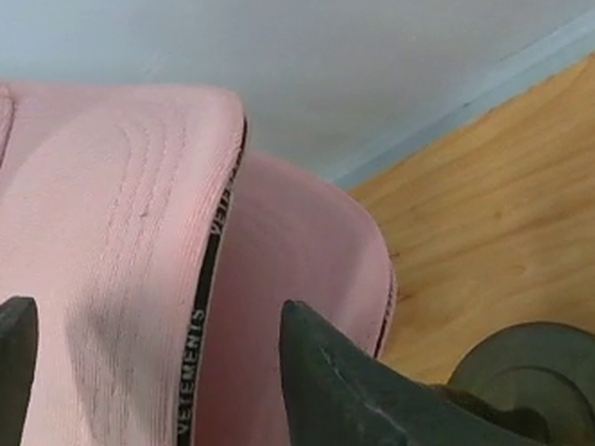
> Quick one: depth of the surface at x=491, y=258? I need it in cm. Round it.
57 centimeters
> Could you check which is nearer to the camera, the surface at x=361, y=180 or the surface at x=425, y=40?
The surface at x=425, y=40
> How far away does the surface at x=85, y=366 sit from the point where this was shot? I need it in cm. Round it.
15 centimeters
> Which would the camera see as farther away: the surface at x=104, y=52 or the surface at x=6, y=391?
The surface at x=104, y=52
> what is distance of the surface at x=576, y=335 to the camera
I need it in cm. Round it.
47 centimeters
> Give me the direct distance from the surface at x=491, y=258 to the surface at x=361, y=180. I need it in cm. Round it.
19 centimeters
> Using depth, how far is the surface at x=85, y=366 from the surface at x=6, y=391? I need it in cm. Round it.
4 centimeters
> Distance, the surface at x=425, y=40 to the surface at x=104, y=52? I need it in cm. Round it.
27 centimeters
